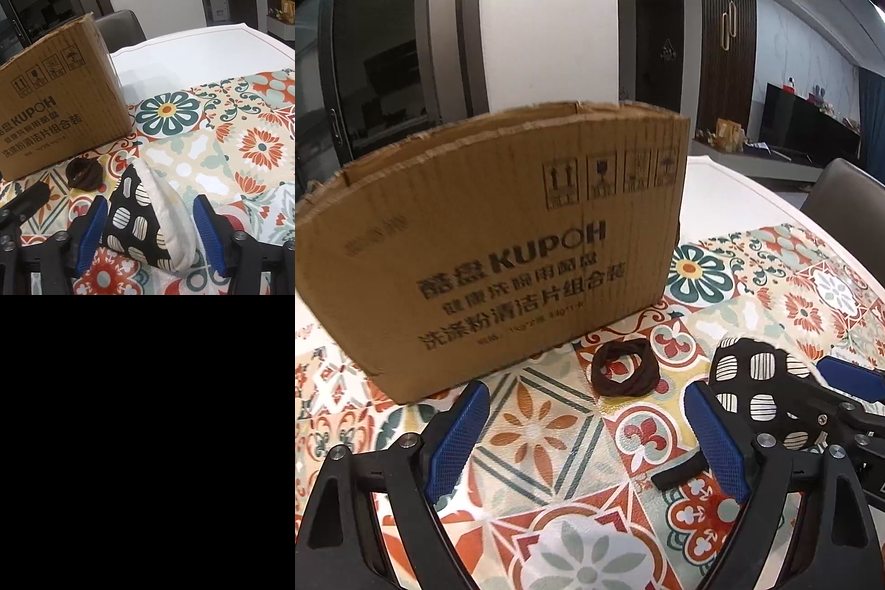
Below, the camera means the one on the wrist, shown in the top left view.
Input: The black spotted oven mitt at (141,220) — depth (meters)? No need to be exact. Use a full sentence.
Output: The distance from the camera to the black spotted oven mitt at (141,220) is 0.12 m.
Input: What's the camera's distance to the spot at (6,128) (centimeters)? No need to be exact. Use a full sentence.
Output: The camera is separated from the spot at (6,128) by 18 cm.
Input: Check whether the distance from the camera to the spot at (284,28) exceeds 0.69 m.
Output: yes
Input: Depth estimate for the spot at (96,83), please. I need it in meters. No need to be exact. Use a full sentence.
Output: The spot at (96,83) is at a depth of 0.18 m.
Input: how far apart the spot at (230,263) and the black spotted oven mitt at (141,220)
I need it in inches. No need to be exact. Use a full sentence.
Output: The straight-line distance between the spot at (230,263) and the black spotted oven mitt at (141,220) is 3 in.
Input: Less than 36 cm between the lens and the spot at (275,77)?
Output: yes
